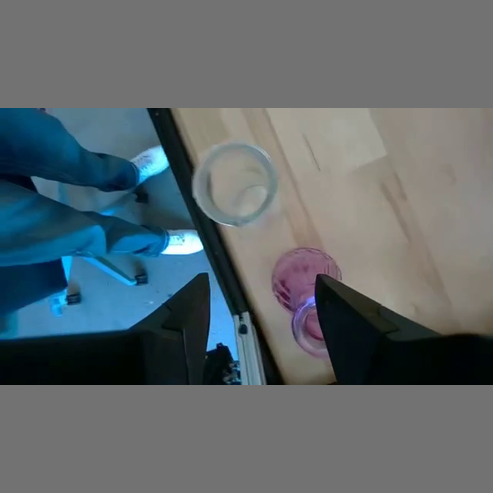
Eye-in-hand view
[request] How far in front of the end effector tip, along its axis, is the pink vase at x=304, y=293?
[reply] 13.9cm
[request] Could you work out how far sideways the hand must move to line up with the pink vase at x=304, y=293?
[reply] 5.3cm to the right
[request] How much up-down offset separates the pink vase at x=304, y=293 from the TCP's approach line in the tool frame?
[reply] 8.7cm down
